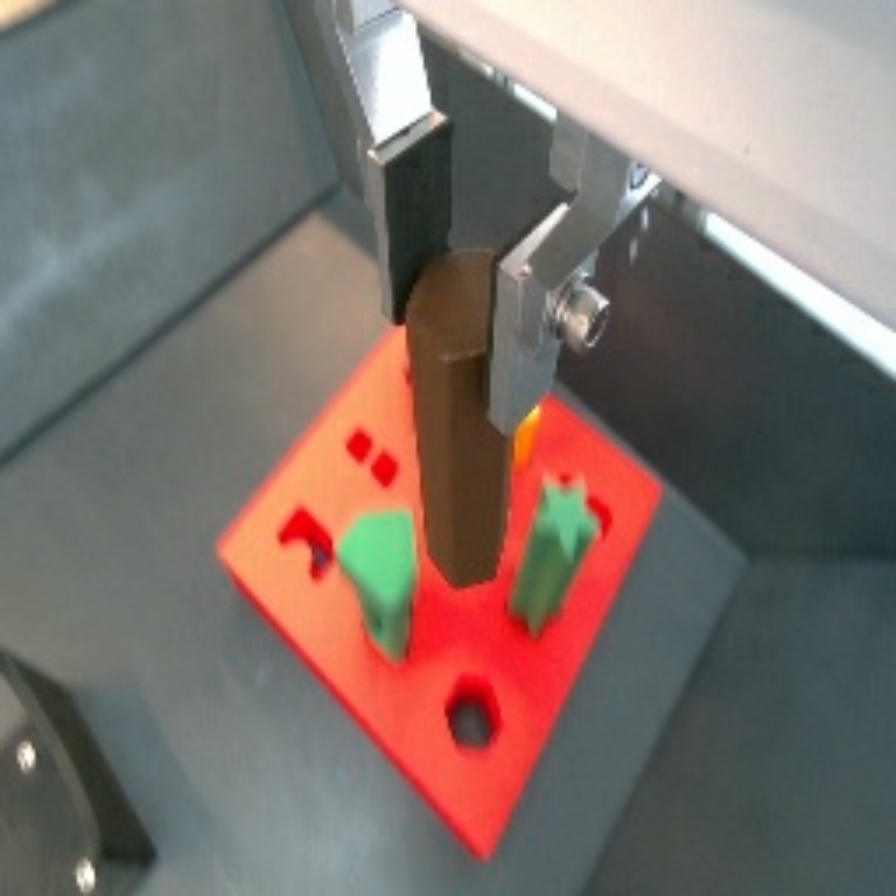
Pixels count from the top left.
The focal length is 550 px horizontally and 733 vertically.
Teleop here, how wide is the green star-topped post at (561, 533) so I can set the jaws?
0.027 meters
